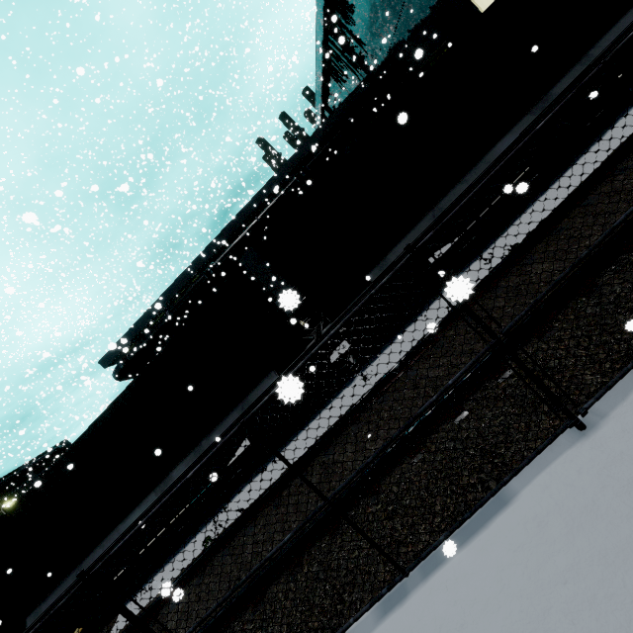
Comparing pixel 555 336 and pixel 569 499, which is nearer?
pixel 569 499

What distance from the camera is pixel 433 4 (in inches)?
643

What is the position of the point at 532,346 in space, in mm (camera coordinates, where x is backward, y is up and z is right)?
(-3830, -365, 2615)

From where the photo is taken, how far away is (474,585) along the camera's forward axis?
8.14 feet

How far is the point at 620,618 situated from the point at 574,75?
10204 mm

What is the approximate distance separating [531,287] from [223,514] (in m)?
8.63

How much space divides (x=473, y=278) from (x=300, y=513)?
19.5ft

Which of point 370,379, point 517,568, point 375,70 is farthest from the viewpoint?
point 375,70

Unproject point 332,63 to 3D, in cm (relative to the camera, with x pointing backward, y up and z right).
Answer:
(-2712, 2166, 140)

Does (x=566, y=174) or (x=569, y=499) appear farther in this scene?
(x=566, y=174)

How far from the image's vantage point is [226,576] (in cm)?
547

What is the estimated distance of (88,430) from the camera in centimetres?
844

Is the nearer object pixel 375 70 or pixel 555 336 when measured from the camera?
pixel 555 336

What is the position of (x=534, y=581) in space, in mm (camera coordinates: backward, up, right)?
(-2201, -1840, 1517)

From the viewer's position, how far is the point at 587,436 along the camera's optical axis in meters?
2.70

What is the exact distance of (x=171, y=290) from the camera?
24859 mm

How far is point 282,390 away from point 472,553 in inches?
96.5

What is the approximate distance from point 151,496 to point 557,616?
9256mm

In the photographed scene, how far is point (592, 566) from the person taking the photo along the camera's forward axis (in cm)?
202

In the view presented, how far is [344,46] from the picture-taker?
23.7m

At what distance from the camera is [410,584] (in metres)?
2.91

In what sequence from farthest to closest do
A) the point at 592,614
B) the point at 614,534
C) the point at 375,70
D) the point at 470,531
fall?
1. the point at 375,70
2. the point at 470,531
3. the point at 614,534
4. the point at 592,614

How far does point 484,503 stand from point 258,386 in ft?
20.2
